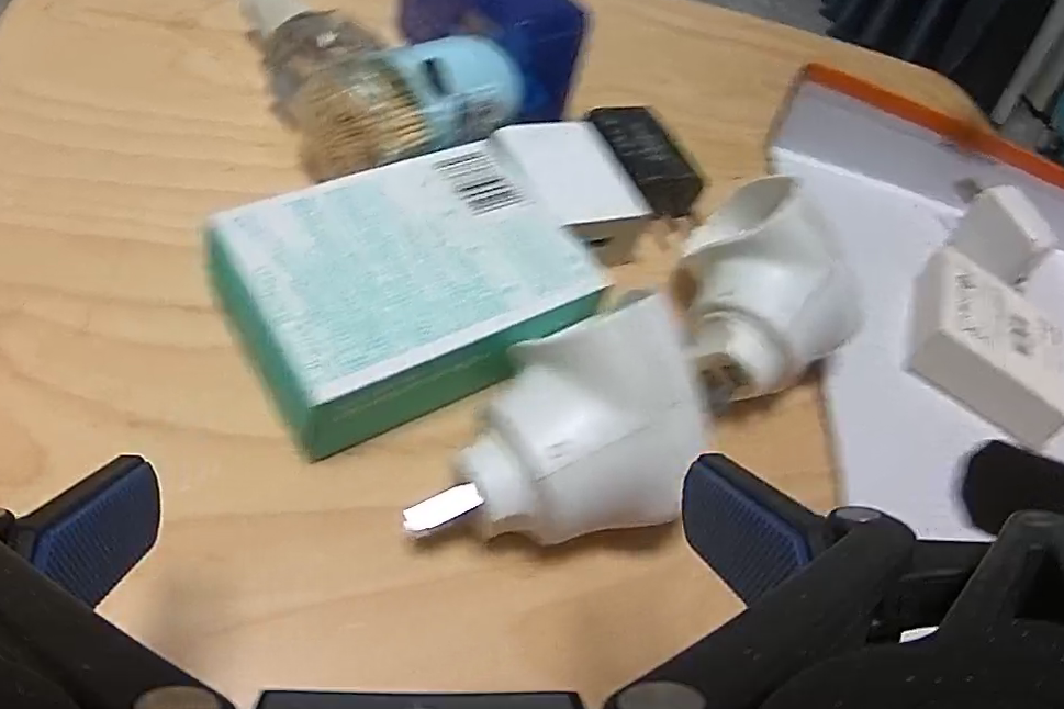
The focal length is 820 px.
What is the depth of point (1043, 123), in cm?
139.0
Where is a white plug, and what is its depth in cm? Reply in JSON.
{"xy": [581, 437], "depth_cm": 18.8}
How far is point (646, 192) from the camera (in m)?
0.295
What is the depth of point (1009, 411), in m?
0.263
